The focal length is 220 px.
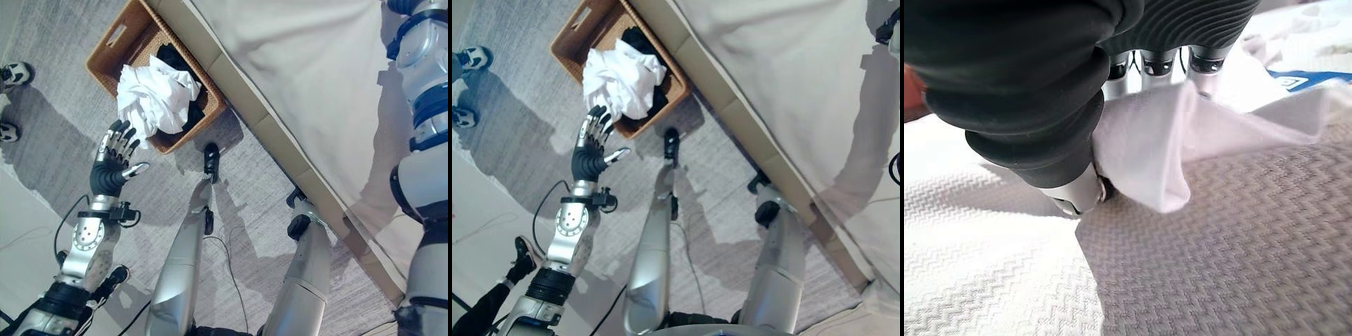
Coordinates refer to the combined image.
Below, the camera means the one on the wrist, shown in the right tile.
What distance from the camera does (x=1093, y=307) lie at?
0.073 m

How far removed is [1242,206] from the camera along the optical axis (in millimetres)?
72

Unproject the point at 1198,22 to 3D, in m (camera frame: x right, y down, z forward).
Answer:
(0.028, -0.054, 0.078)

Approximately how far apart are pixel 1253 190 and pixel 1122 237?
48 millimetres

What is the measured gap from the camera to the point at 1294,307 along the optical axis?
0.063 m

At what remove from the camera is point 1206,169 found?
0.081 m

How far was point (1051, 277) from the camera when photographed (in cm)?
8.0

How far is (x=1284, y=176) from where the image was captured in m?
0.070

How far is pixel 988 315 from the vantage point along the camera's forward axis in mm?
73

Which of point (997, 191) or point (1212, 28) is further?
point (997, 191)

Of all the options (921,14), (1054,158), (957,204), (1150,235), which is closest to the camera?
(921,14)

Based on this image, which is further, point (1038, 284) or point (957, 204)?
point (957, 204)

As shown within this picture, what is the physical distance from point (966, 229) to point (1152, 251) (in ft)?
0.274

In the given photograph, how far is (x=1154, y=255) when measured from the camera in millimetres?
77

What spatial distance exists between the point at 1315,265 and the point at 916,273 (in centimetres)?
14.1

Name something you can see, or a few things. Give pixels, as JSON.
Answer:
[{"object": "white cloth", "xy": [1149, 147]}]

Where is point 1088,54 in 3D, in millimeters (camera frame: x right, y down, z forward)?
(-8, -32, 58)

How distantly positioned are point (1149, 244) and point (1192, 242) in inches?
0.60
